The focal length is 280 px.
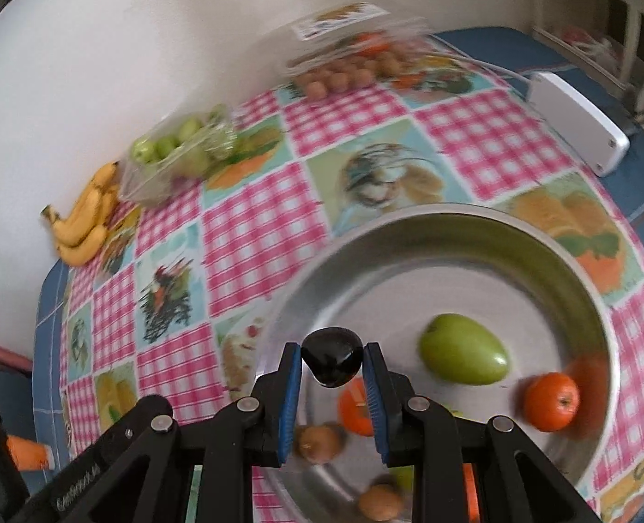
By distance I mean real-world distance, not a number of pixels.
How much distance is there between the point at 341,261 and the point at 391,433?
124mm

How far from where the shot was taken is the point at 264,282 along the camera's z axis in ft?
0.74

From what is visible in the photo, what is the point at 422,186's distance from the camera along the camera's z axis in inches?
8.38

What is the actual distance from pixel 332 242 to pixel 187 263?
0.560ft

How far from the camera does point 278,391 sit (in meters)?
0.08

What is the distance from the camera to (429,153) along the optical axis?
22.2 cm

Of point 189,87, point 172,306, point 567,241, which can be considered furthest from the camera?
point 189,87

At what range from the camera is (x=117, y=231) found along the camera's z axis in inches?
14.59

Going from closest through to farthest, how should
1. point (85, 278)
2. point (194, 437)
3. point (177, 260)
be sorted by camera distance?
1. point (194, 437)
2. point (177, 260)
3. point (85, 278)

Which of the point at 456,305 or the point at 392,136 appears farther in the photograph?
the point at 392,136

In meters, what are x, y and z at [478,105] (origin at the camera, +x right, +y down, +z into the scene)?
(0.157, -0.163, 0.226)

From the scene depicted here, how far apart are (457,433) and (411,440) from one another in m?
0.01

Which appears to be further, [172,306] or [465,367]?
[172,306]

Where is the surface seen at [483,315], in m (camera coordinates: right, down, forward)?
(0.104, 0.033, 0.158)

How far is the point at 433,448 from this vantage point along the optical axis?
55 mm

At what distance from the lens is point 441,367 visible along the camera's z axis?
0.14 m

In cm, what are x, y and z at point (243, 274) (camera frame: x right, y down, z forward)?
(-6.8, 1.1, 23.7)

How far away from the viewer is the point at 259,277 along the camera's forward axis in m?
0.23

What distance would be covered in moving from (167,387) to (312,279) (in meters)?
0.18

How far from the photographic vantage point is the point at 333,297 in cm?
18.8

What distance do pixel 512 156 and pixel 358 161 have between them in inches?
5.54

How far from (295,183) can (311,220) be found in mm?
47
